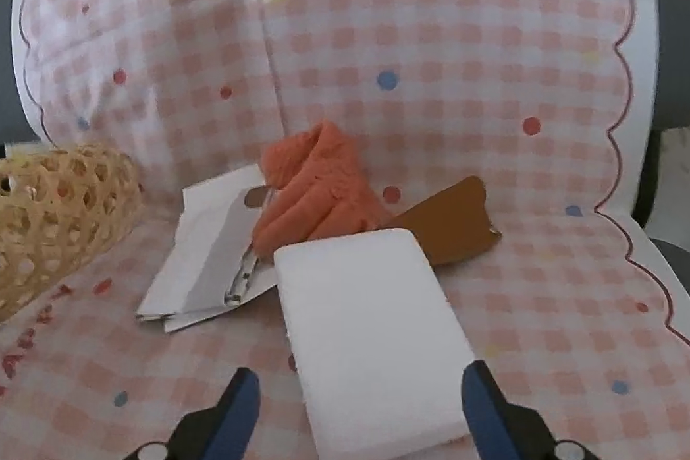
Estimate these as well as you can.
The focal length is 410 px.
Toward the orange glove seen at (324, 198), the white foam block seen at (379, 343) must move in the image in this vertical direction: up.
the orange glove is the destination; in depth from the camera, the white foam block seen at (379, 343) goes farther
